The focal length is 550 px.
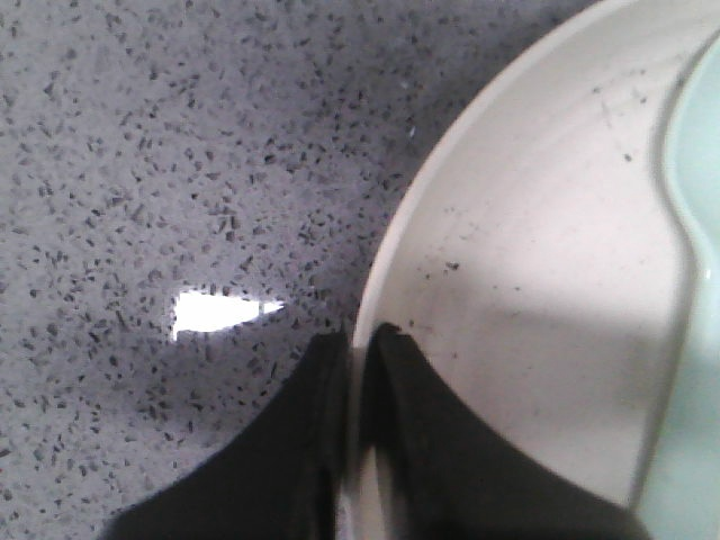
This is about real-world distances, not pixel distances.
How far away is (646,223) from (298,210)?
3.44 inches

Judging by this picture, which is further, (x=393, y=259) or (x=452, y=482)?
(x=393, y=259)

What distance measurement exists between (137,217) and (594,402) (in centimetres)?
12.6

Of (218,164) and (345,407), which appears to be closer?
(345,407)

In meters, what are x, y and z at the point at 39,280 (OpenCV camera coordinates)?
(-0.082, 0.009, 0.141)

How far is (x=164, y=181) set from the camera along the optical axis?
0.458ft

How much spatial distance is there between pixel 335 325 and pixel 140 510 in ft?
0.267

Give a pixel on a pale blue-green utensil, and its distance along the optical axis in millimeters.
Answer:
(698, 224), 138 millimeters

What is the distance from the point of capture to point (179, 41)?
0.138 m

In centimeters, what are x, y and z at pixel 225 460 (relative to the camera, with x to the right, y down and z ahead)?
(-1.8, 2.8, 7.2)

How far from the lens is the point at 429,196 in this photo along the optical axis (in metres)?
0.134

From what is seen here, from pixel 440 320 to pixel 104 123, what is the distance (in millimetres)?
98

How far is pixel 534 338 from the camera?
0.465ft

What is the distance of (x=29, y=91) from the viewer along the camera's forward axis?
139 mm

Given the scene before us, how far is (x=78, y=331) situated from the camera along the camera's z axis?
142mm

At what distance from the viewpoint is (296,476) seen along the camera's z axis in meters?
0.067

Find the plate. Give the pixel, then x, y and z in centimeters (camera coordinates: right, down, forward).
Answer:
[529, 281], at (4.3, 0.9, 14.0)

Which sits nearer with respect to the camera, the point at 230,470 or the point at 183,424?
the point at 230,470

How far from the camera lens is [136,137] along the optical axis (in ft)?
0.457
